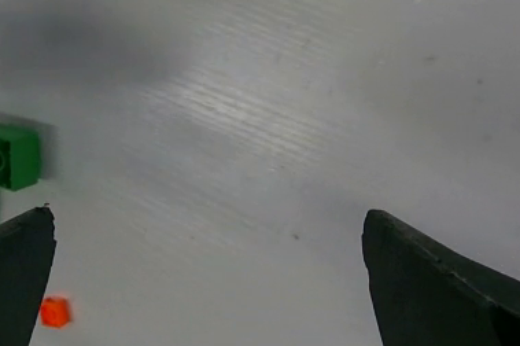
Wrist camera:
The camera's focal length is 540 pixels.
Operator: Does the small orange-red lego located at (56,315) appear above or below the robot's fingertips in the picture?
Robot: below
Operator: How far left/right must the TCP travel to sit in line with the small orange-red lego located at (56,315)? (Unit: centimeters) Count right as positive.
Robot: -10.1
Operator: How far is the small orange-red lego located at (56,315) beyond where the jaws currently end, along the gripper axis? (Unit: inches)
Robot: 2.2
